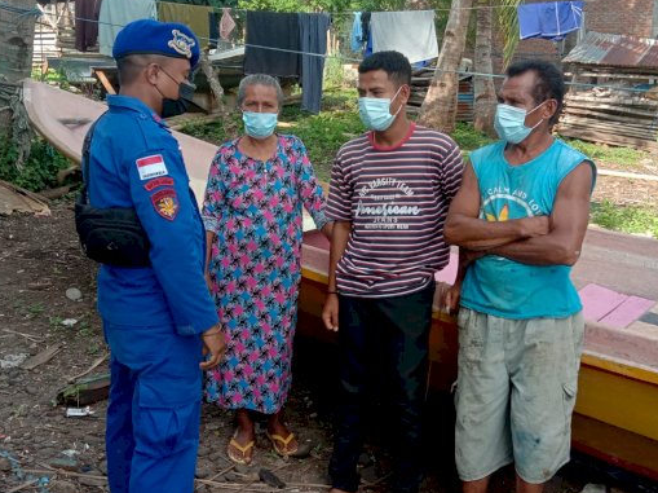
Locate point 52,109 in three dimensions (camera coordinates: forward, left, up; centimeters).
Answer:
(587, 218, 109)

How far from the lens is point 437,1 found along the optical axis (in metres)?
17.9

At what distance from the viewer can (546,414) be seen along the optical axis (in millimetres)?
2370

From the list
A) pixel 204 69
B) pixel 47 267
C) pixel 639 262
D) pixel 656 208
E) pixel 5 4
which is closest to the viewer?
pixel 639 262

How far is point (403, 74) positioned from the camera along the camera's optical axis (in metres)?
2.59

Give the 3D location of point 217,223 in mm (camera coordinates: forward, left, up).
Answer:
(2990, 449, 95)

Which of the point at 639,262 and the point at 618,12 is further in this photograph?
the point at 618,12

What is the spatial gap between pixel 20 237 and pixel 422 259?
13.9ft

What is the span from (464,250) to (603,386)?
713 millimetres

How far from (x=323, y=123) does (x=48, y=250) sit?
7.10m

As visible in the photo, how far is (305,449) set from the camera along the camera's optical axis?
337 centimetres

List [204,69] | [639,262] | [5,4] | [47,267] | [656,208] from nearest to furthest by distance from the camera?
1. [639,262]
2. [47,267]
3. [5,4]
4. [656,208]
5. [204,69]

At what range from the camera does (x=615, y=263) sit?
4.00 meters

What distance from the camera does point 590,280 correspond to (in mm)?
3891

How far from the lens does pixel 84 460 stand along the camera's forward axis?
3200mm

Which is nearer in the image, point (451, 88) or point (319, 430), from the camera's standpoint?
point (319, 430)

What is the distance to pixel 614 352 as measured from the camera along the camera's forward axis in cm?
258

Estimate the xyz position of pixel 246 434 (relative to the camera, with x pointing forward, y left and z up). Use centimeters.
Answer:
(329, 37, -83)

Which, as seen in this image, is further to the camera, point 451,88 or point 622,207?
point 451,88

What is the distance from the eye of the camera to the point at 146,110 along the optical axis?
7.16ft

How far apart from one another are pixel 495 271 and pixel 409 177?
46 cm

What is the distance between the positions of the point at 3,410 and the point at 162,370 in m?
1.71

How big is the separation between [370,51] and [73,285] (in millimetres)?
7383
